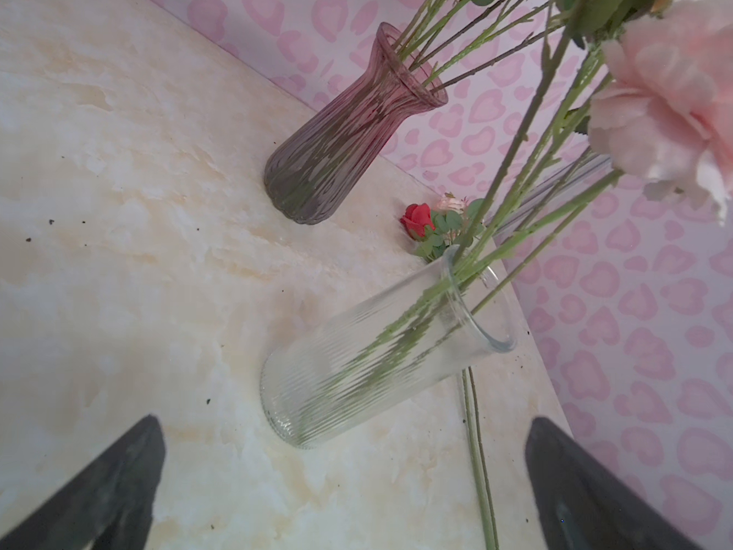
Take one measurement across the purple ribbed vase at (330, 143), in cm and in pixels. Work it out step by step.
True size ≈ 20.9 cm
Edges: (272, 201), (408, 68)
Size in the image = sqrt((408 - 272)^2 + (201 - 68)^2) = 190 px
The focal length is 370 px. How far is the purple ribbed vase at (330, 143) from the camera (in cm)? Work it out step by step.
Distance = focal length * true size / size in the image = 370 * 20.9 / 190 = 40.7 cm
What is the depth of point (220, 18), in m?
0.558
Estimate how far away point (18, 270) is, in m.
0.248
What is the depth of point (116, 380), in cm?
25.3
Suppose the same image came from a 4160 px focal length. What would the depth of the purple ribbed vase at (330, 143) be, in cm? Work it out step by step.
Distance = focal length * true size / size in the image = 4160 * 20.9 / 190 = 457.6 cm
